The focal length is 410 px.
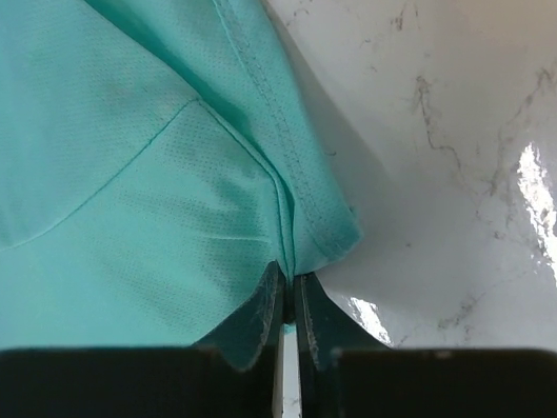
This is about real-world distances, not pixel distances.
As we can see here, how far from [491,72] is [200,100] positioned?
0.090 meters

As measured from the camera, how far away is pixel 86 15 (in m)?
0.152

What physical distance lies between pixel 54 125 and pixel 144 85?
52 mm

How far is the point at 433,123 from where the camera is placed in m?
0.120

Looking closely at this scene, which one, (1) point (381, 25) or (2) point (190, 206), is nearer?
(1) point (381, 25)

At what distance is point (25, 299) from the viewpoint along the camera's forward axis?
0.739ft

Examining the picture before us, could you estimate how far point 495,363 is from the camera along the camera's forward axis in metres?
0.032

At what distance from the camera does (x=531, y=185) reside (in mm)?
113

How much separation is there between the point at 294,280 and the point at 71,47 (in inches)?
4.76

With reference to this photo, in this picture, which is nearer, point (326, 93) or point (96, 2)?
point (326, 93)

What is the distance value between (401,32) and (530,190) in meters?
0.058

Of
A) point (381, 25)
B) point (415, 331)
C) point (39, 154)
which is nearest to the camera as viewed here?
point (381, 25)

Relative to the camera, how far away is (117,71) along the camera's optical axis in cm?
15.2

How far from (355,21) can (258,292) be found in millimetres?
84

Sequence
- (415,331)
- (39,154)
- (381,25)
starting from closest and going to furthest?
(381,25) → (415,331) → (39,154)

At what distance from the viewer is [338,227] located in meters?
0.136

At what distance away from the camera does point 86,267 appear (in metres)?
0.190

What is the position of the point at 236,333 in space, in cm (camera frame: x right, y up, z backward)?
(-0.9, -2.6, -8.5)

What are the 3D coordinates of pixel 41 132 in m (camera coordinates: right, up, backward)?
(-0.101, 0.033, -0.179)

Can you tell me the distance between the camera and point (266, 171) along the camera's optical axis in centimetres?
13.9

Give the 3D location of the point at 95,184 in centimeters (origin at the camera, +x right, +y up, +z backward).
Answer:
(-7.5, 1.0, -17.1)

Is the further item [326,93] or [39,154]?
[39,154]

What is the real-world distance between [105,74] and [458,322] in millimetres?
152
